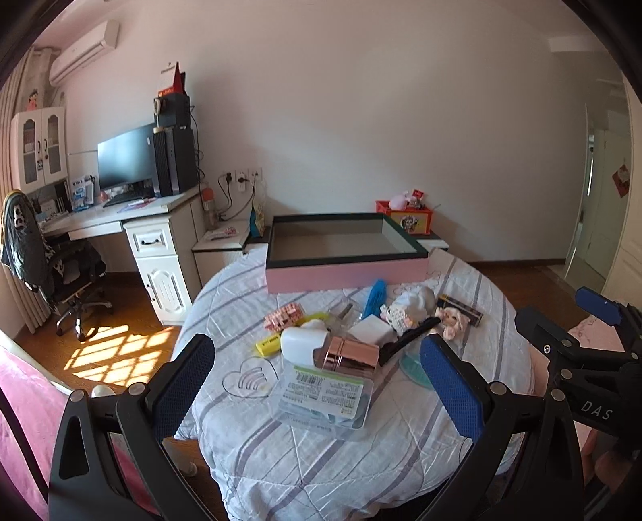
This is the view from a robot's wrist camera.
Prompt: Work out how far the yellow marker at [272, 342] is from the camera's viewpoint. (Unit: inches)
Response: The yellow marker at [272, 342] is at a depth of 11.5 inches.

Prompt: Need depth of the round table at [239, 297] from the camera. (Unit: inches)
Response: The camera sees the round table at [239, 297] at a depth of 15.2 inches.

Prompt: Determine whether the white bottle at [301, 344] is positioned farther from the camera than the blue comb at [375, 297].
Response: nope

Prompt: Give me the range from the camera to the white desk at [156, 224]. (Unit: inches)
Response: The distance between the lens and the white desk at [156, 224] is 38.4 inches.

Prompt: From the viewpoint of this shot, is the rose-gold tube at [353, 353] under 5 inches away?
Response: nope

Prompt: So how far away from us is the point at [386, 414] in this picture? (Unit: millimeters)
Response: The depth of the point at [386, 414] is 209 millimeters.

